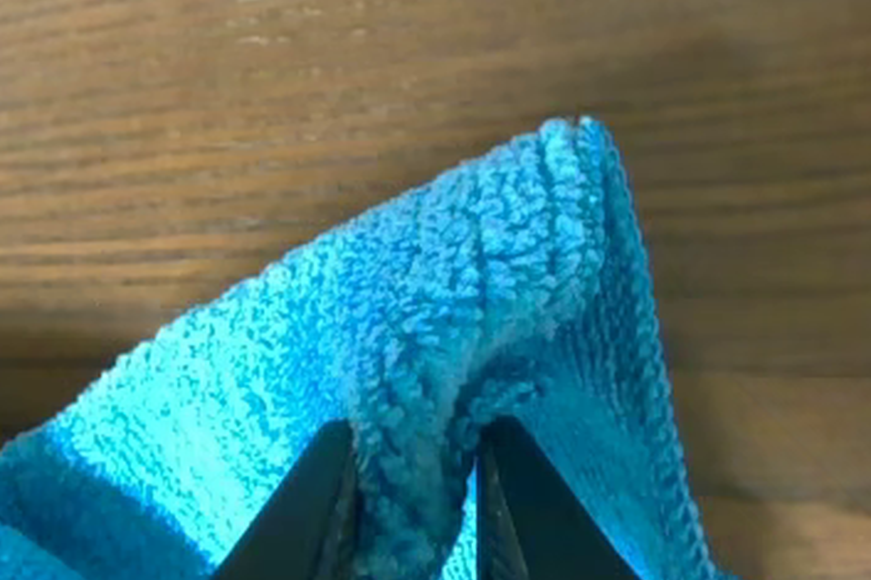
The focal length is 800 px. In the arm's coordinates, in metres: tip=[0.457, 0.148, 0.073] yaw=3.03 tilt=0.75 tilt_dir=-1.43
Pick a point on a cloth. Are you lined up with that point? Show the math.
Cloth: pixel (457, 314)
Spot straight below the gripper: (408, 480)
Error right in the image ≈ 0.007 m
Error up in the image ≈ 0.019 m
Image right, in the arm's axes = (cos(yaw), sin(yaw)) = (cos(3.03), sin(3.03)) = (-0.994, 0.111)
Image up, in the arm's axes = (-sin(yaw), cos(yaw)) = (-0.111, -0.994)
Move = error right * image right + error up * image up = 0.007 * (-0.994, 0.111) + 0.019 * (-0.111, -0.994) = (-0.009, -0.018) m
New position = tip + move = (0.457, 0.148) + (-0.009, -0.018) = (0.448, 0.130) m
Distance to move = sqrt((-0.009)^2 + (-0.018)^2) = 0.02012 m
Lined up (within 0.02 m)? 0.02012 >= 0.02, so no
